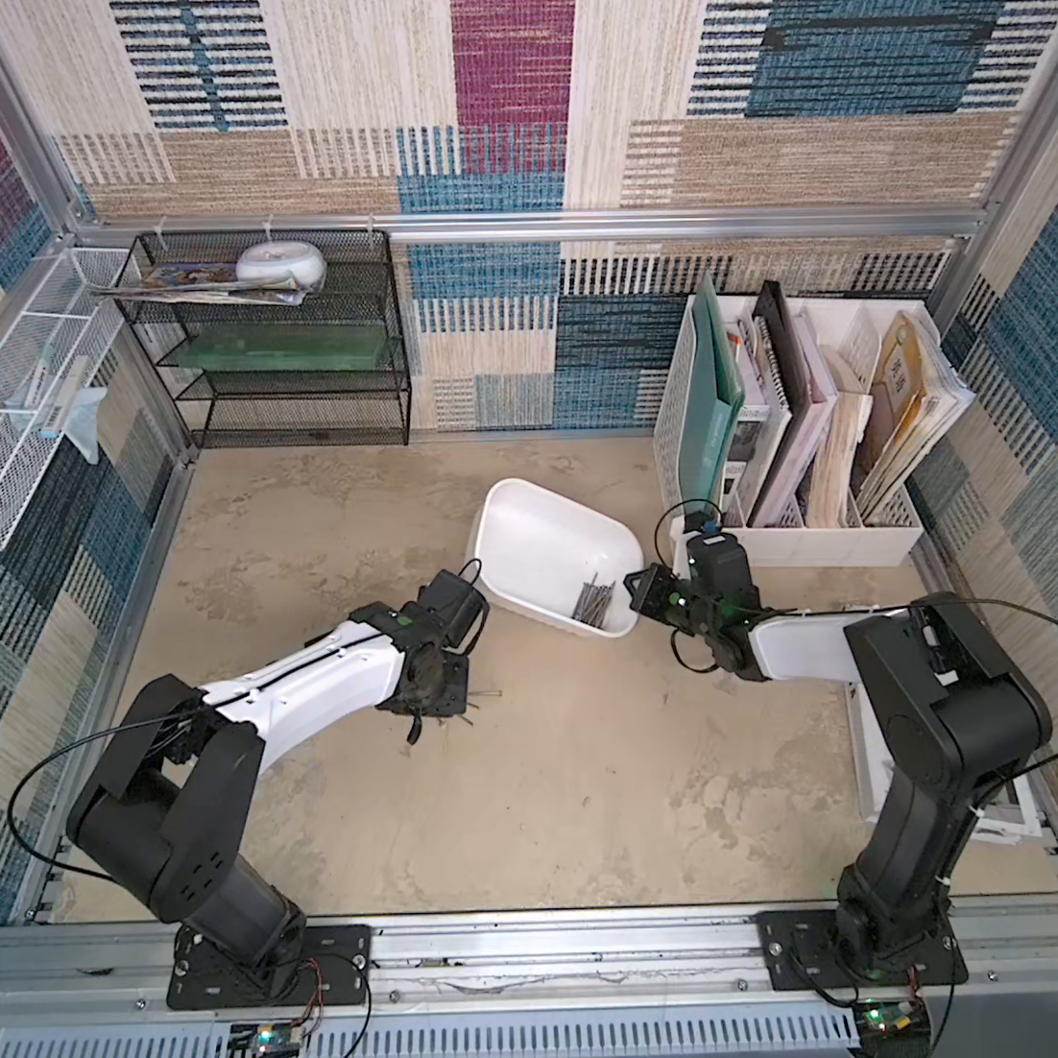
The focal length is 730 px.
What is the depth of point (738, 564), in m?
0.783
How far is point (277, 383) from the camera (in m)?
1.176
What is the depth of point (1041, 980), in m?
0.740
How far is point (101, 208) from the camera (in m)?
0.940
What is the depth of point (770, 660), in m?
0.712
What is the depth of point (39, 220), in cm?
91.0
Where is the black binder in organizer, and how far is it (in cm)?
(771, 311), 94.3 cm
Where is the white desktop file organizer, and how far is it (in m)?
(792, 433), 0.869 m
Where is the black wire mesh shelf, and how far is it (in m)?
(258, 339), 1.089 m
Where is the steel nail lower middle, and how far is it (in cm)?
(499, 760), 90.1 cm
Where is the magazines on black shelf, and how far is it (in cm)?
(283, 276), 80.3 cm
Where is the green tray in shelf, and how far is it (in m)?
(289, 349), 0.963 m
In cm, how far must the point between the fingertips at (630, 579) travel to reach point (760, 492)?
20.8
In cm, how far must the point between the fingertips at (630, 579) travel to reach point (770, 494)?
21.5
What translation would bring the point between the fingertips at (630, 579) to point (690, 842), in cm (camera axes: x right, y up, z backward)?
3.8, -28.0, 17.5
